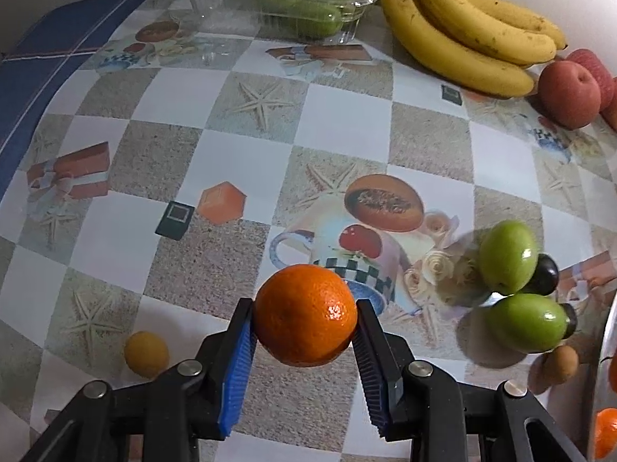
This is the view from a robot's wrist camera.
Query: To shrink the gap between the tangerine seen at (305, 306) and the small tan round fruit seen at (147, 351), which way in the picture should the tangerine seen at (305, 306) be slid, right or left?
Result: left
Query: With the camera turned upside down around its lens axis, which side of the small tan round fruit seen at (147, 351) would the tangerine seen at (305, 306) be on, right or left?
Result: left
